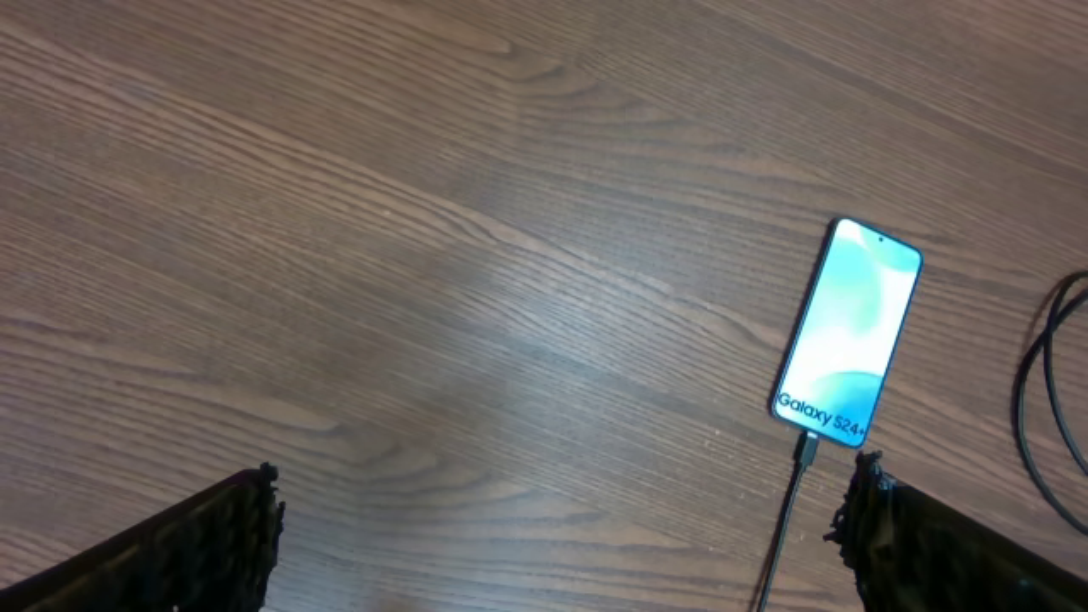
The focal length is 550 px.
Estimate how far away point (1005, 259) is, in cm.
43.1
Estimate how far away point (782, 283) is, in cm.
40.3
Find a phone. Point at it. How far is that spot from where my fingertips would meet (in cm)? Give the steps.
Where the fingertips would meet: pixel (540, 502), depth ≈ 9.5 cm
Phone: pixel (862, 286), depth ≈ 40.3 cm
Ahead = object depth - fingertip depth = 40.3 - 9.5 = 30.8 cm
Right of the fingertips ≈ 23.3 cm
Down from the fingertips ≈ -4.9 cm
Distance = √(ahead² + right² + down²) = √(30.8² + 23.3² + (-4.9)²) = 38.9 cm
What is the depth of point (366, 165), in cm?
36.7
